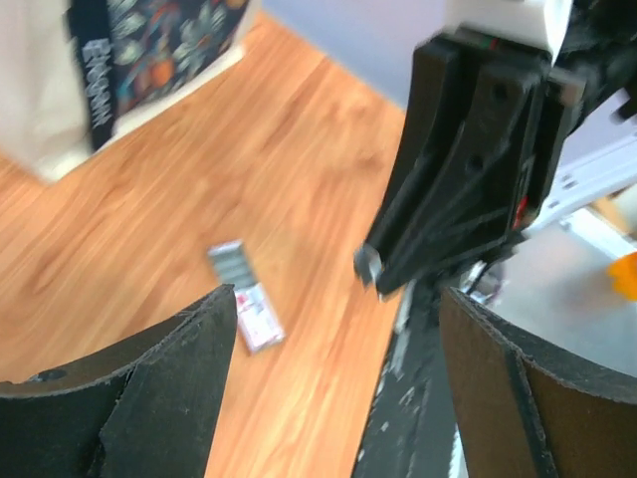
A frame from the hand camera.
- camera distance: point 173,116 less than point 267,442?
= no
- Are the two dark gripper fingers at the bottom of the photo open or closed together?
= The two gripper fingers are open, with a wide gap between them.
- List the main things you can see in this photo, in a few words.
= Wooden tabletop, small grey-and-white block, black mechanical device, pale item with dark patterned panel, gripper fingers
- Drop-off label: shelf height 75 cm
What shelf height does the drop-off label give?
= 75 cm
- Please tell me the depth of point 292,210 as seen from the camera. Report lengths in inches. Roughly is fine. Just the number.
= 22
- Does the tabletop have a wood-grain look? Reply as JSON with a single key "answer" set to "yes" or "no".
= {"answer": "yes"}
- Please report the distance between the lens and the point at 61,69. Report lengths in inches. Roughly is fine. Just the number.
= 15
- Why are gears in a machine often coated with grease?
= Grease cuts friction and wear between the gear teeth as they turn.
